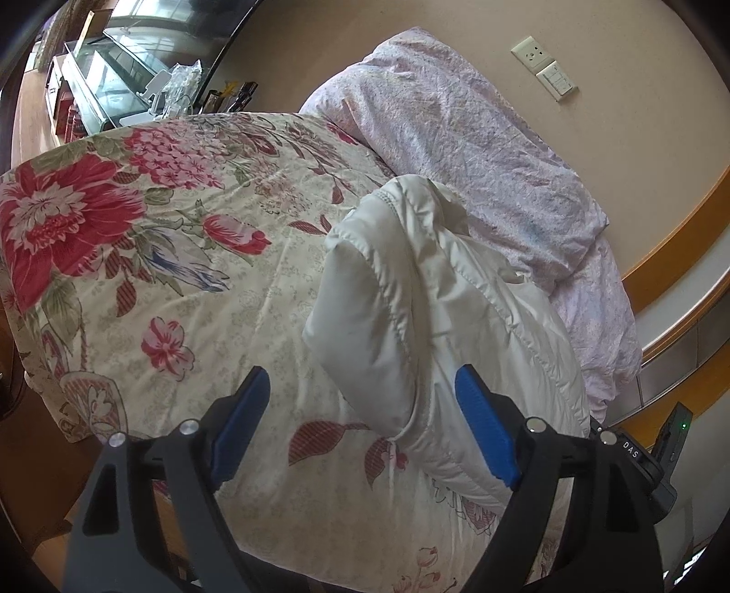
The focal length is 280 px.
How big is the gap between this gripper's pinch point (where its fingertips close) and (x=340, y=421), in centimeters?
3.8

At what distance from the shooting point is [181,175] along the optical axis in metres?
0.154

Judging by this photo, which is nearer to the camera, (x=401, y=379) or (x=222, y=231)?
(x=401, y=379)

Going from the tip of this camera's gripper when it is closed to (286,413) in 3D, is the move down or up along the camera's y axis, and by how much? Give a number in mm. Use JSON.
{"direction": "down", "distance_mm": 22}

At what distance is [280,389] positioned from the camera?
5.16 inches

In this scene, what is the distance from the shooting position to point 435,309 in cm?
13.9

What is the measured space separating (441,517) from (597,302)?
2.081 feet

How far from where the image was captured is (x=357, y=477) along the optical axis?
0.423 feet

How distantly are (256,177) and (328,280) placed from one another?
0.156 metres

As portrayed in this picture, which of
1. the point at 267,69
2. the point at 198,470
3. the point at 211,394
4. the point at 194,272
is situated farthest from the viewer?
the point at 267,69

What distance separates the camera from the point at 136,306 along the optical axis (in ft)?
0.321

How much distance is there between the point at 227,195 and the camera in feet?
0.575

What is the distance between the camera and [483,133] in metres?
0.437

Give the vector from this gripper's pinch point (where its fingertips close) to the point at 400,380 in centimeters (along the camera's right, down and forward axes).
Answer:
(1.6, -0.1, -1.9)

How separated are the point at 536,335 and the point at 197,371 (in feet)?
0.705

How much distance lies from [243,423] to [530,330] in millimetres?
186

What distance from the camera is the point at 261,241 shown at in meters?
0.176

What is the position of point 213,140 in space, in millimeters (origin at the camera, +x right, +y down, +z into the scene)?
(-136, -143, 197)

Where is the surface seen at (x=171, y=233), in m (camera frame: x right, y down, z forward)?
(-0.110, -0.037, 0.129)

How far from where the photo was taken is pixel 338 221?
0.258 meters

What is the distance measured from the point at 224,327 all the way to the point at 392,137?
1.464 feet

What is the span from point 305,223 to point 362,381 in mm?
152

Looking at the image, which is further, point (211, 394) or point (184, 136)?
point (184, 136)

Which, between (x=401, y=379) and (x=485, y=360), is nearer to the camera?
(x=401, y=379)

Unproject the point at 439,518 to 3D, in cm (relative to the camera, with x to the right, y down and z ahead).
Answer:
(5.2, 15.0, 14.2)

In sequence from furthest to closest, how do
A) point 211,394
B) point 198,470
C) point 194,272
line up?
point 194,272, point 211,394, point 198,470

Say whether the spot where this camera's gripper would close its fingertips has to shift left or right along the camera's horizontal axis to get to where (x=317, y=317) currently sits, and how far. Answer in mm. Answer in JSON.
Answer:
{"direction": "left", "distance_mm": 19}
